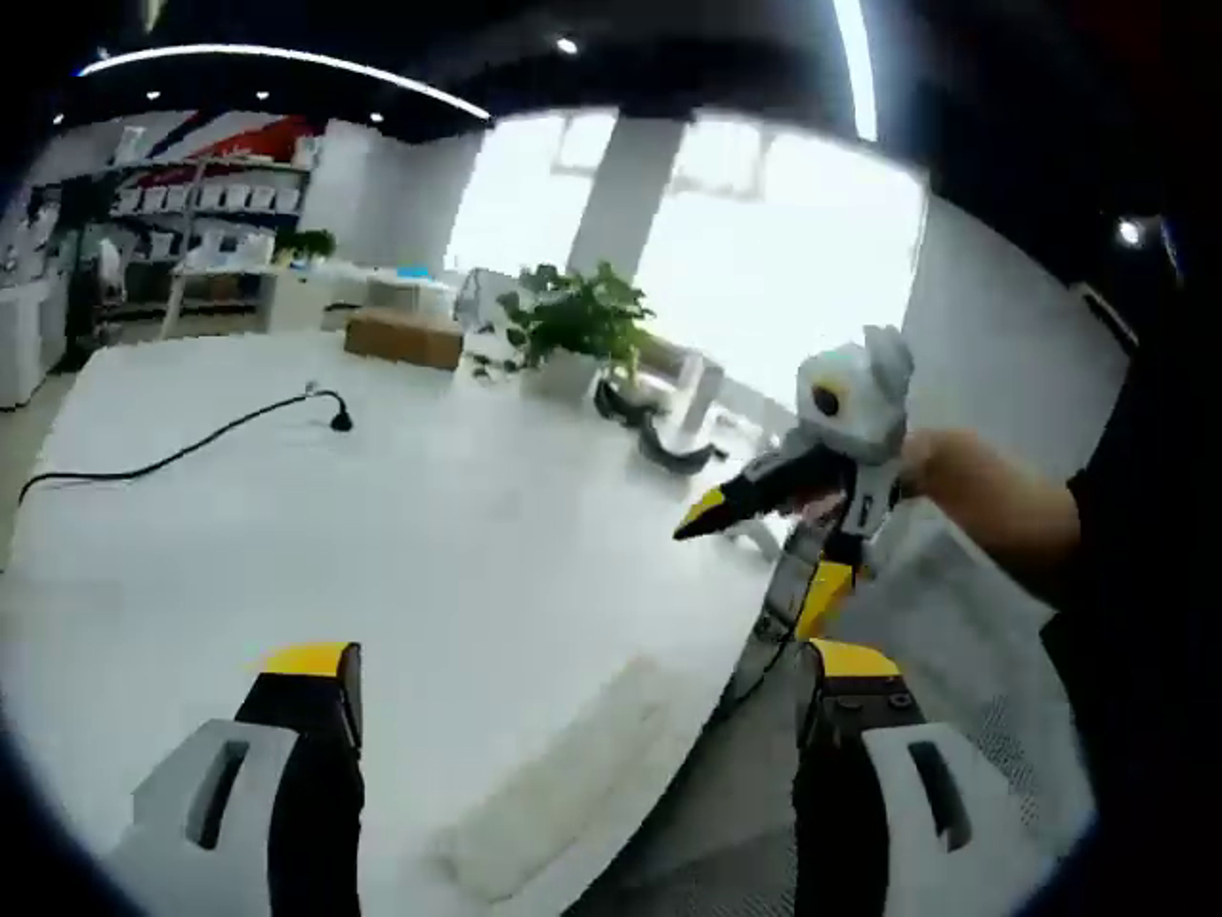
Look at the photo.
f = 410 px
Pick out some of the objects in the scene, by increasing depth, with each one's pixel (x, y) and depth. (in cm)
1. brown cardboard box: [392, 335]; 84.8 cm
2. green potted plant: [575, 325]; 98.8 cm
3. green potted plant: [291, 243]; 215.1 cm

